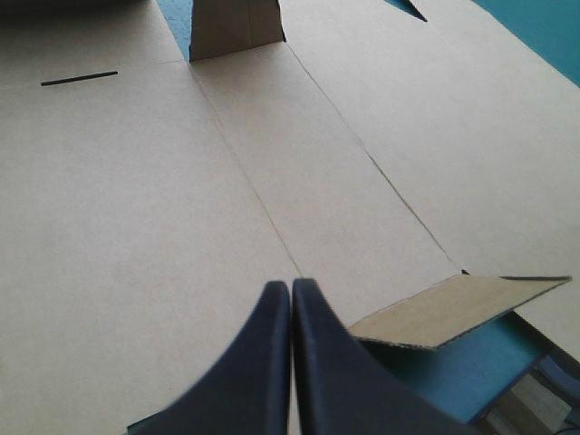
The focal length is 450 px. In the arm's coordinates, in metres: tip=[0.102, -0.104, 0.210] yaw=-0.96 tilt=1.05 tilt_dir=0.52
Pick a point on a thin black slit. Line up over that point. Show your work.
Thin black slit: pixel (80, 78)
Where the gripper would land: (249, 431)
Error right in the image ≈ -0.146 m
Error up in the image ≈ 0.260 m
Image right, in the arm's axes = (cos(yaw), sin(yaw)) = (cos(-0.96), sin(-0.96)) = (0.574, -0.819)
Image up, in the arm's axes = (-sin(yaw), cos(yaw)) = (0.819, 0.574)
Move = error right * image right + error up * image up = -0.146 * (0.574, -0.819) + 0.260 * (0.819, 0.574) = (0.129, 0.269) m
New position = tip + move = (0.102, -0.104) + (0.129, 0.269) = (0.231, 0.165) m
Distance to move = sqrt(0.129^2 + 0.269^2) = 0.298 m
Already lined up (within 0.02 m)? 0.298 >= 0.02, so no
